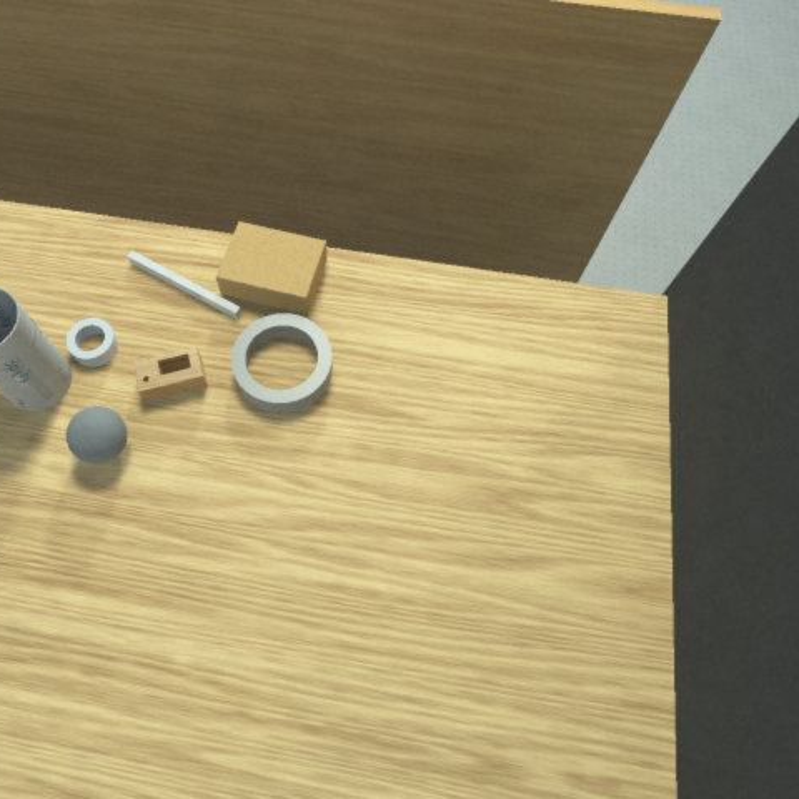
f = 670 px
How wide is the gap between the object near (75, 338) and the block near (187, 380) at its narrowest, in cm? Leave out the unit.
4

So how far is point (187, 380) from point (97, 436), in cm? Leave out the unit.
10

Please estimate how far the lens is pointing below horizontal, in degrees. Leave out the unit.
66

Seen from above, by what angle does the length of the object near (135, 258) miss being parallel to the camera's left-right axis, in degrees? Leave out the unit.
29

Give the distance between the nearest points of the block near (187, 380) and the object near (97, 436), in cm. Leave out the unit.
3

